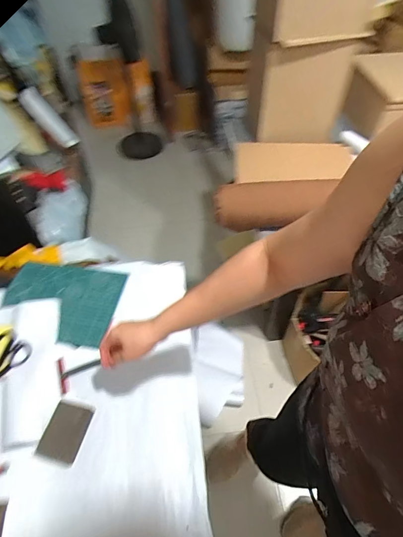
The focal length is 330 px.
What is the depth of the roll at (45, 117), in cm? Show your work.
Endpoints: (22, 90), (73, 147)
Physical size: about 31.6 cm
Size in pixels = sqrt((73 - 22)^2 + (147 - 90)^2) = 76 px
Distance from the camera = focal length * physical size / size in pixels = 330 * 31.6 / 76 = 137.2 cm
